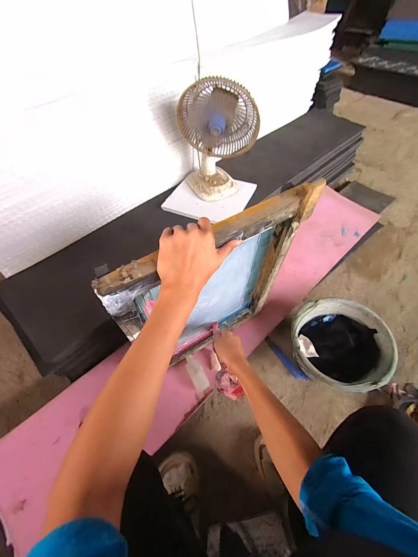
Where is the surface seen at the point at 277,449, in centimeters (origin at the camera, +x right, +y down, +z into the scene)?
(10.2, 25.3, 36.6)

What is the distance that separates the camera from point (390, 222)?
1.138m

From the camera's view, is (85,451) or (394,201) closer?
(85,451)

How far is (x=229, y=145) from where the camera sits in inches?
29.38

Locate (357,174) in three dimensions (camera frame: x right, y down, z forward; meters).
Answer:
(0.786, -0.553, 1.314)

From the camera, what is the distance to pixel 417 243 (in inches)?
40.05

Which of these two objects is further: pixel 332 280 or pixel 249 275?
pixel 332 280

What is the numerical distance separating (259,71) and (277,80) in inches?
4.06

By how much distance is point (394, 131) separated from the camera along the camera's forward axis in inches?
57.32

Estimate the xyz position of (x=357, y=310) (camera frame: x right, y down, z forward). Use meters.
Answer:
(0.421, 0.089, 0.700)

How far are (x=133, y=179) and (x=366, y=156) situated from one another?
4.578ft

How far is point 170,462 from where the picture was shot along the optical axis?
23.19 inches

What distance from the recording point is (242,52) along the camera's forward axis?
39.94 inches

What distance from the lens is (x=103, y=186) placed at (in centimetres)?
73.6

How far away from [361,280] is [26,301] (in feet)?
3.486

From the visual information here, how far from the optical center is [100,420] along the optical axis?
234 mm

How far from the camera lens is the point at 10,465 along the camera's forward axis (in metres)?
0.552

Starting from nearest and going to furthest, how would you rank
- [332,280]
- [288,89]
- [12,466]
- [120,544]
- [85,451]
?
[120,544] → [85,451] → [12,466] → [332,280] → [288,89]

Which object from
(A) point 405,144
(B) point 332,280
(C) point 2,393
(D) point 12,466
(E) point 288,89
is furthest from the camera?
(A) point 405,144

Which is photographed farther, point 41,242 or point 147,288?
point 41,242

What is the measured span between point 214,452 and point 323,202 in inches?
38.50

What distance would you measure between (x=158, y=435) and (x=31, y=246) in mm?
590

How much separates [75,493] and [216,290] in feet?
1.311
